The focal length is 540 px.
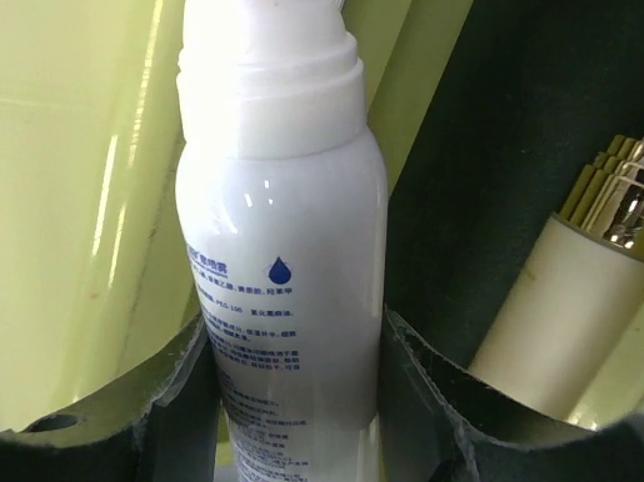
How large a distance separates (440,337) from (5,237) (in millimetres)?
185

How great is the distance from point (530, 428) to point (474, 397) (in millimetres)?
16

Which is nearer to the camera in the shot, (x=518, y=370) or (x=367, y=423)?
(x=367, y=423)

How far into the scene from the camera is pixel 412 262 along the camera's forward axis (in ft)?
0.871

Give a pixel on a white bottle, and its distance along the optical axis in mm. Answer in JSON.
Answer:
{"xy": [280, 209], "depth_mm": 93}

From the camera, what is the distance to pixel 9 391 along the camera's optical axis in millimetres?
187

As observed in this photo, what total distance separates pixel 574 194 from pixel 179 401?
0.147 m

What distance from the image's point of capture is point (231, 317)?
106 millimetres

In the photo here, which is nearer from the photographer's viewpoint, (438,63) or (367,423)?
(367,423)

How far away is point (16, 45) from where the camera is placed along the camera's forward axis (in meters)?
0.167

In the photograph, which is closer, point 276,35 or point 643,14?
point 276,35

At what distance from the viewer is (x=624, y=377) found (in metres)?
0.149

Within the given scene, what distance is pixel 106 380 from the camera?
0.529 feet

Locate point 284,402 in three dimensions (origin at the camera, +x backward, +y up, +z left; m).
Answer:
(-0.115, -0.035, 0.008)

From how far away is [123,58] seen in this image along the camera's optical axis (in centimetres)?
13.2

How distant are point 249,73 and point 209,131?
13mm

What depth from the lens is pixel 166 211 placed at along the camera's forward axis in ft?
0.474

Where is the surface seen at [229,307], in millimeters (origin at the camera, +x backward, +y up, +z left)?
(-105, -13, 18)
